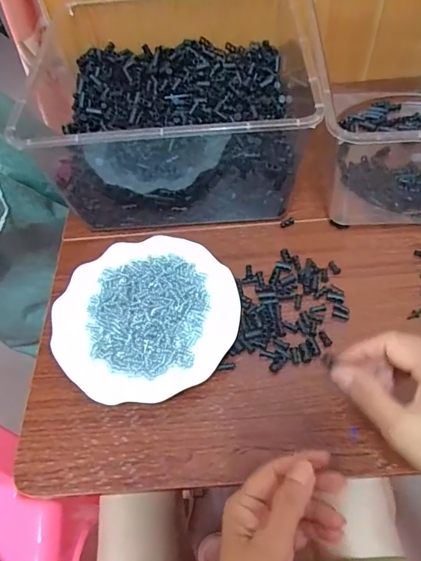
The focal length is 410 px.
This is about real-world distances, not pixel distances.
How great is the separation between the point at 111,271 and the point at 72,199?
0.291ft

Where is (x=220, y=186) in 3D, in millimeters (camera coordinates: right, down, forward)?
(11, -101, 444)

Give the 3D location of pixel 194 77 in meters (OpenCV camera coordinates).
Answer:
(-0.020, -0.262, 0.540)

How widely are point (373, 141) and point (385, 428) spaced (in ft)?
0.777

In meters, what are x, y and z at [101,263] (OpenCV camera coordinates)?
(-0.118, -0.017, 0.448)

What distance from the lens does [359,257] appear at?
0.447m

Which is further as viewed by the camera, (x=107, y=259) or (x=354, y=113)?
(x=354, y=113)

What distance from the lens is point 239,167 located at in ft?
1.411

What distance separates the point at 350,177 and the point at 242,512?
15.33 inches

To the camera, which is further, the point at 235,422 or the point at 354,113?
the point at 354,113

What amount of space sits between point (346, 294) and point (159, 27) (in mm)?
438

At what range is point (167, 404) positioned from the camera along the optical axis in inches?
14.75

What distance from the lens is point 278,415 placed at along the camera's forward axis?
1.198ft

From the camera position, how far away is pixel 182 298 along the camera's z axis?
422 mm

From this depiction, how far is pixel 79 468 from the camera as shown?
350 millimetres

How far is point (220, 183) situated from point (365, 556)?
15.64 inches

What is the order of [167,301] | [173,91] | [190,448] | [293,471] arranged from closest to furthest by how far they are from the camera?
[293,471] < [190,448] < [167,301] < [173,91]

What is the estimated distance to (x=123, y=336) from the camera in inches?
15.86

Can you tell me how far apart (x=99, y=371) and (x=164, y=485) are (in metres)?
0.118

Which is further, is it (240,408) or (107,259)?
(107,259)

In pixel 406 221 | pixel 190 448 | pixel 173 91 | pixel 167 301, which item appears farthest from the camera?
pixel 173 91

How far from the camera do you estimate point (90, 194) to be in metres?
0.447

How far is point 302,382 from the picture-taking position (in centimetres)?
37.9
